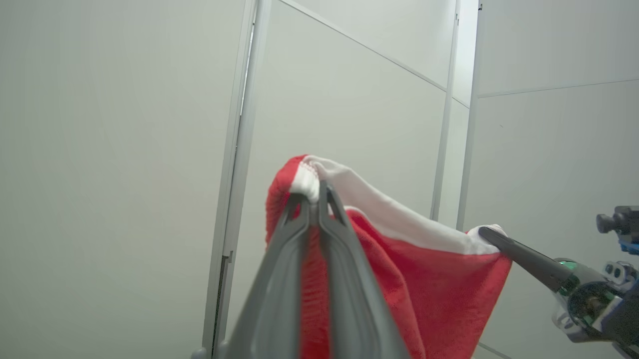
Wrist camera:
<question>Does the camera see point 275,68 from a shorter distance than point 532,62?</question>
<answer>yes</answer>
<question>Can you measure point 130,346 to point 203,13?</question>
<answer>82.5cm</answer>
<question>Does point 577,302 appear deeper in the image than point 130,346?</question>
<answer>no</answer>
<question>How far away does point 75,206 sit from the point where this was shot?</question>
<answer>47.6cm</answer>
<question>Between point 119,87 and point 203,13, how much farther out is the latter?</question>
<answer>9.0cm</answer>
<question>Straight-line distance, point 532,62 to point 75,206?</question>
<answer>148.4cm</answer>
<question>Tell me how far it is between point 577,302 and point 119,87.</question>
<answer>78.8cm</answer>
